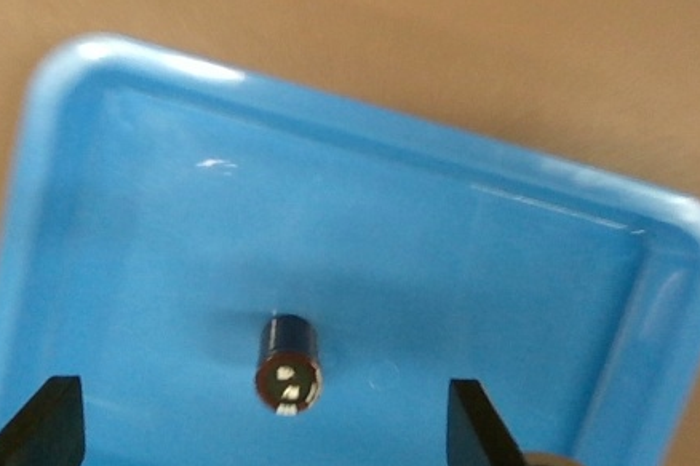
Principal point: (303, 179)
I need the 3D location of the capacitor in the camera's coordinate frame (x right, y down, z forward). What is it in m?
(-0.006, 0.088, 0.268)
